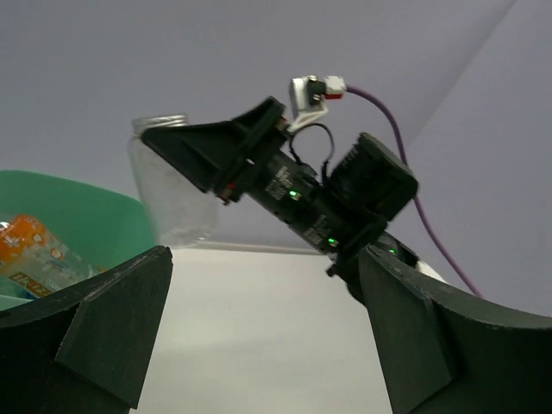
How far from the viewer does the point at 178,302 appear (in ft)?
2.268

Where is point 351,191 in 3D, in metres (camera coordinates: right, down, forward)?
(0.065, -0.018, 0.300)

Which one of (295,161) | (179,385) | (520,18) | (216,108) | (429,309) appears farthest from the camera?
(520,18)

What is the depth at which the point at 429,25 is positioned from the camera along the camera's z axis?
2.547 feet

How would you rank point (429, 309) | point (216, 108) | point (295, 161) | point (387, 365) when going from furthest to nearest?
point (216, 108)
point (295, 161)
point (387, 365)
point (429, 309)

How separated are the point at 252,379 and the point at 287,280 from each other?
328mm

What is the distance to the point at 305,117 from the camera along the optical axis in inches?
11.77

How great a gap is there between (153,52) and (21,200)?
0.324 m

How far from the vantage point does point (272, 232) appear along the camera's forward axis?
1022mm

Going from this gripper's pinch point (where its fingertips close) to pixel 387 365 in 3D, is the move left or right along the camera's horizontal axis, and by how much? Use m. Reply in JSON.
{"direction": "right", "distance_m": 0.043}

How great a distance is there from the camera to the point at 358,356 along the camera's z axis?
81.2 cm

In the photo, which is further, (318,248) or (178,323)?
(178,323)

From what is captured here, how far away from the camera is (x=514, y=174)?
0.787 meters

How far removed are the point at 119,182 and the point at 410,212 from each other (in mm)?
789

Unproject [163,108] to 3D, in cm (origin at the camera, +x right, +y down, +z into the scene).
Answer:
(-22.5, -20.2, 65.6)

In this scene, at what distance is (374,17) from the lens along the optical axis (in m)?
0.709

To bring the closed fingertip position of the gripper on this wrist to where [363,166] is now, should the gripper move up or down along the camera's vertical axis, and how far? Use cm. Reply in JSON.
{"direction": "up", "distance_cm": 5.6}

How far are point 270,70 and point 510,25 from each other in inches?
24.12

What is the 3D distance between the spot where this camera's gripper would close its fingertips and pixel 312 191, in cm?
16.8

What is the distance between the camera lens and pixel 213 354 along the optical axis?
24.90 inches

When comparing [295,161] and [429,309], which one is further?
[295,161]

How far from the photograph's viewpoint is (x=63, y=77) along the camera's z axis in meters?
0.556

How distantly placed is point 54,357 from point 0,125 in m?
0.672

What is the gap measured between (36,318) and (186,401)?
560mm

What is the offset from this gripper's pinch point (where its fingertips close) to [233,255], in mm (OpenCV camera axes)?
(-114, 100, 749)

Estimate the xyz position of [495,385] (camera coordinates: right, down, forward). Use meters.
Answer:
(0.039, 0.032, 0.061)

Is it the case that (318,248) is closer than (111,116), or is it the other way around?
(318,248)
